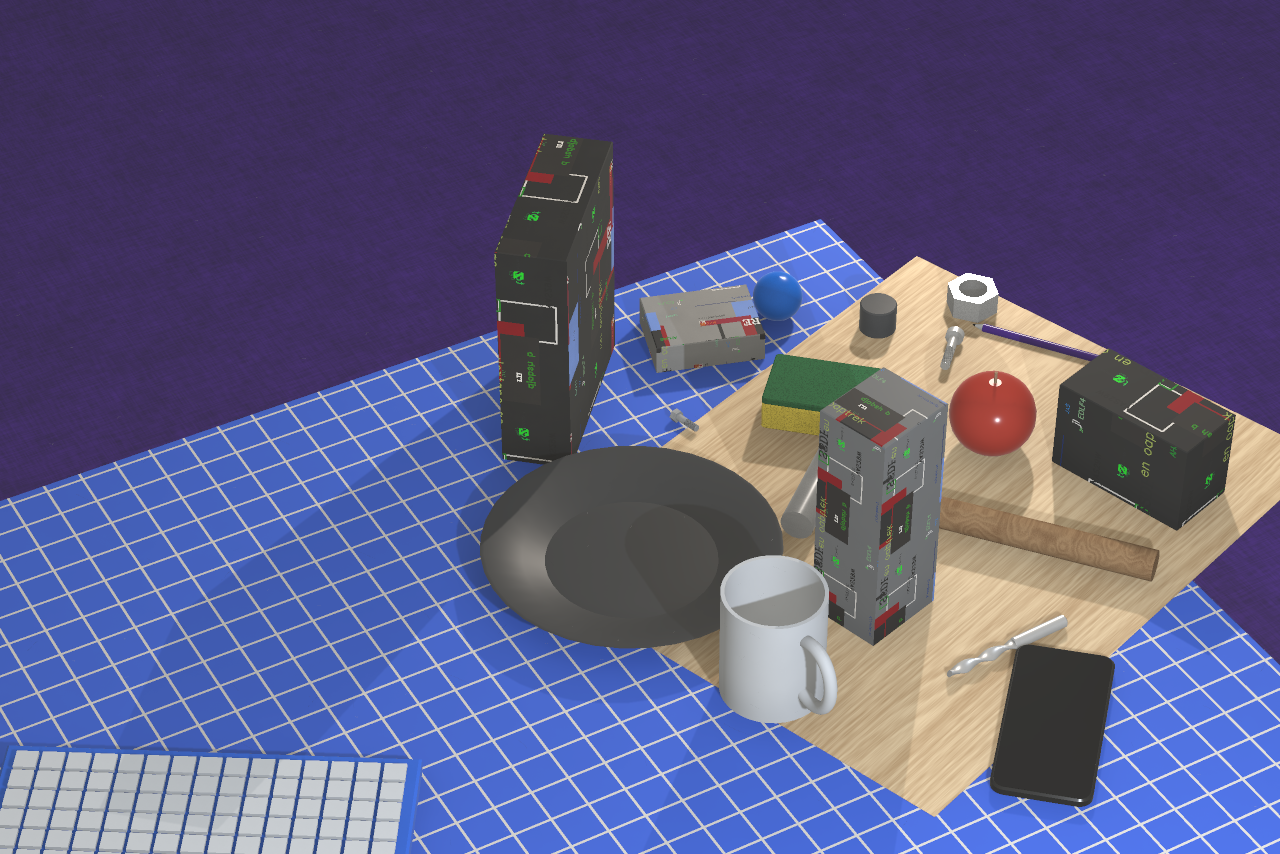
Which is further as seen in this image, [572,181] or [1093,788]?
[572,181]

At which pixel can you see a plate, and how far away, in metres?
(624,544), 2.520 metres

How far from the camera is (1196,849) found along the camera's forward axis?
227.8cm

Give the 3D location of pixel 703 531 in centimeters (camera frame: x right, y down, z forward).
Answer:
(5.0, 8.2, 253.1)

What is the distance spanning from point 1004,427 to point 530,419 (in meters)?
0.375

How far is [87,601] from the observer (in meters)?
2.478

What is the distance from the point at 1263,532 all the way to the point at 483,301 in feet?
3.337

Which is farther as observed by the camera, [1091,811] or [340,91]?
[340,91]

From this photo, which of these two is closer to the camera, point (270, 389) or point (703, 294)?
point (703, 294)

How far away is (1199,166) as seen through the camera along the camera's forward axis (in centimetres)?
430.2

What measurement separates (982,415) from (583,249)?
0.343m

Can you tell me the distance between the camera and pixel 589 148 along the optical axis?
2.578 metres

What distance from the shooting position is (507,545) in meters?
2.505

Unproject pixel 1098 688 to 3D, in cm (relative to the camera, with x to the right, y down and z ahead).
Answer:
(33.8, 19.3, 239.0)

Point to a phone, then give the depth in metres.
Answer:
[1053, 726], 2.360 metres

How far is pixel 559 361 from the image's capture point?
252.8 centimetres

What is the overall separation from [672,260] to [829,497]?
5.846 ft

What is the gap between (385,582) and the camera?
2494mm

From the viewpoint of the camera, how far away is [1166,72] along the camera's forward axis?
176.17 inches
